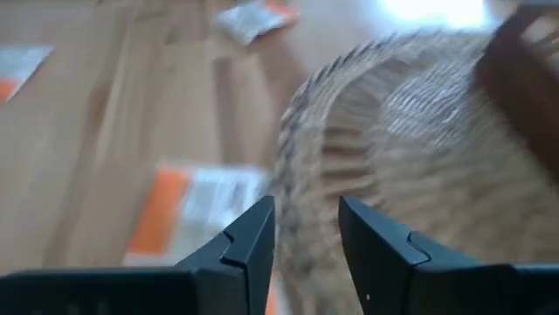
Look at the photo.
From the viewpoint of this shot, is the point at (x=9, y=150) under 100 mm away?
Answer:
no
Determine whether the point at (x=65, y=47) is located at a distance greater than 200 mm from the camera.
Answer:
yes
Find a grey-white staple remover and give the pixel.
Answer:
no grey-white staple remover in view
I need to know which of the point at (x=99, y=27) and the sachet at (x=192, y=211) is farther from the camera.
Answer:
the point at (x=99, y=27)
